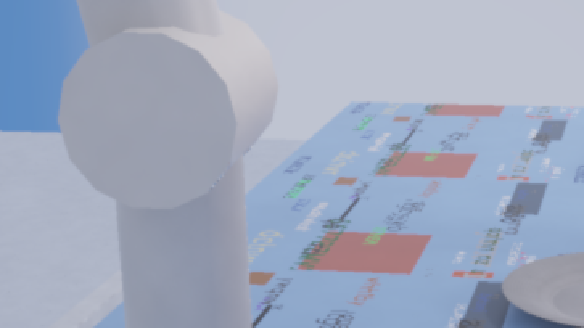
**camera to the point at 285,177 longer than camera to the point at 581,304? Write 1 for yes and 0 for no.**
1

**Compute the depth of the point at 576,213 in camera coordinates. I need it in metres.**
Around 1.060 metres.

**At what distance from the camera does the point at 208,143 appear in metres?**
About 0.595 metres from the camera.

